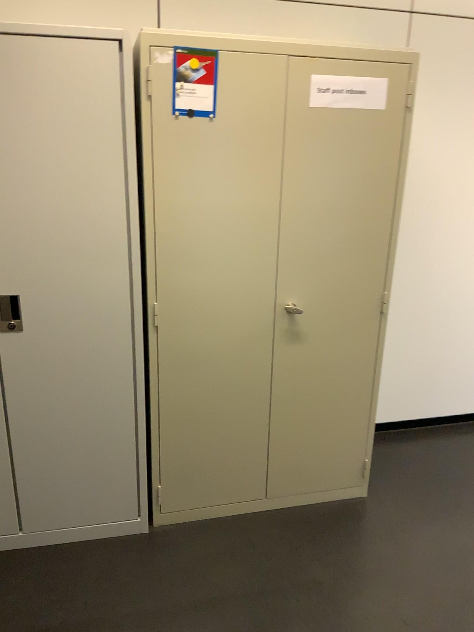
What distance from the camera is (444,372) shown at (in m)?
2.98

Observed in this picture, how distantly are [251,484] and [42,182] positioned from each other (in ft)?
4.89

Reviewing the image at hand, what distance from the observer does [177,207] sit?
1854 mm

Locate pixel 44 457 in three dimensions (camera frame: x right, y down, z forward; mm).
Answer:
(-730, 563, 2006)

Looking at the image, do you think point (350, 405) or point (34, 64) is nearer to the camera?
point (34, 64)

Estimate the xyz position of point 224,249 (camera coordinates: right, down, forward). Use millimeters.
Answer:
(-42, -220, 1943)

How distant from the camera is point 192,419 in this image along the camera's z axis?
2.13 meters

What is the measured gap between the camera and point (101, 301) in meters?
1.87

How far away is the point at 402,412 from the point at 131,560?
1.72 meters

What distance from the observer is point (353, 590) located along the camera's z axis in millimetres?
1940

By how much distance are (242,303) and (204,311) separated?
0.15 m

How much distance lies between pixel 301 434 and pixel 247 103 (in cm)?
136

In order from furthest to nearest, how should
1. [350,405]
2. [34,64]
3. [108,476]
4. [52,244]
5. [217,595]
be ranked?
[350,405] → [108,476] → [217,595] → [52,244] → [34,64]

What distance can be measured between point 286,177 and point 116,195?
611 mm

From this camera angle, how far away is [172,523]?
7.36 feet

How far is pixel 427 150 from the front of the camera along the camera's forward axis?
2.55m

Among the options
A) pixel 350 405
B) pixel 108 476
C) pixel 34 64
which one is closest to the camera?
pixel 34 64

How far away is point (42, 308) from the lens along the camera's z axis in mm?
1830

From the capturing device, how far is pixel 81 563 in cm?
202

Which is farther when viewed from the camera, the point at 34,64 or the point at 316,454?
the point at 316,454

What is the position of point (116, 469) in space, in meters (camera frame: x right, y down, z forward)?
(-0.48, 0.64, 2.09)

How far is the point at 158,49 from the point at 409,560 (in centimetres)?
209

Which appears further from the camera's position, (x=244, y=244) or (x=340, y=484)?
(x=340, y=484)
